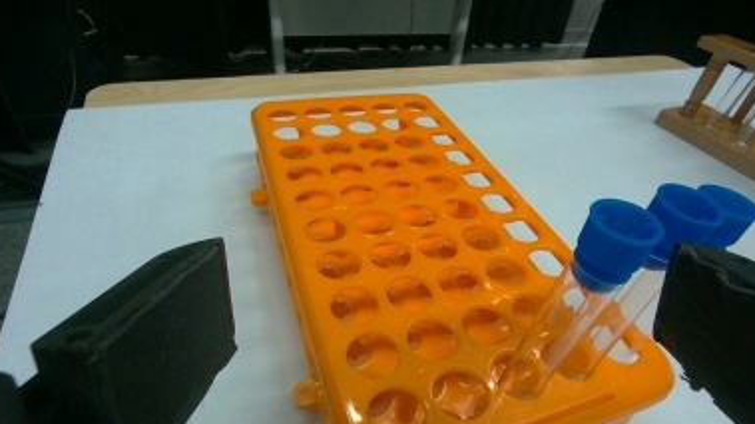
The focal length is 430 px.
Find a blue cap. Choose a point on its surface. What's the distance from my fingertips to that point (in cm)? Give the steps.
Where the fingertips would meet: at (439, 268), depth: about 11.4 cm
Blue cap: at (620, 233), depth: about 10.1 cm
Ahead = object depth - fingertip depth = 10.1 - 11.4 = -1.3 cm
Right of the fingertips: about 4.2 cm
Down from the fingertips: about -0.9 cm
Distance = sqrt(ahead^2 + right^2 + down^2) = sqrt((-1.3)^2 + 4.2^2 + (-0.9)^2) = 4.5 cm
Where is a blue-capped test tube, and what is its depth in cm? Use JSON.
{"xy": [706, 213], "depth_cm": 10.9}
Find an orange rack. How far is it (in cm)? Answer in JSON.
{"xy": [425, 257], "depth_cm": 18.7}
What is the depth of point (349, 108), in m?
0.292
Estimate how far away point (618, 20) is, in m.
1.394
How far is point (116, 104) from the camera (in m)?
0.393
